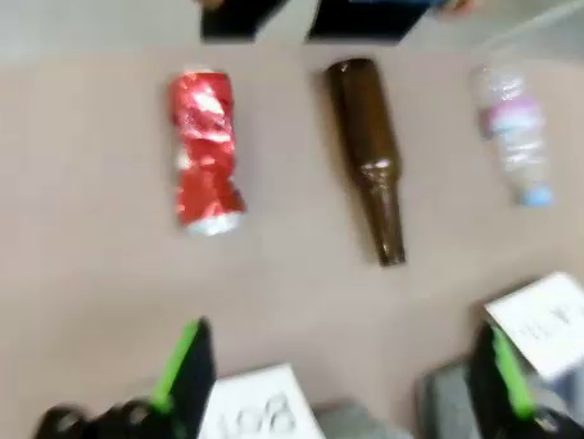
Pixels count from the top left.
1. Depth to the red can at (204, 152), please. Report lengths in centimeters. Number only.
36.1
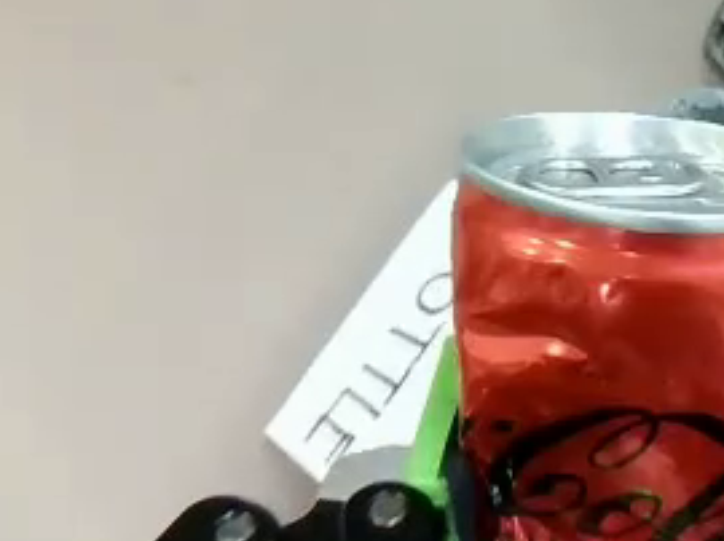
2. Depth to the brown tabletop at (197, 46), please. Report lengths in centimeters. Number only.
43.8
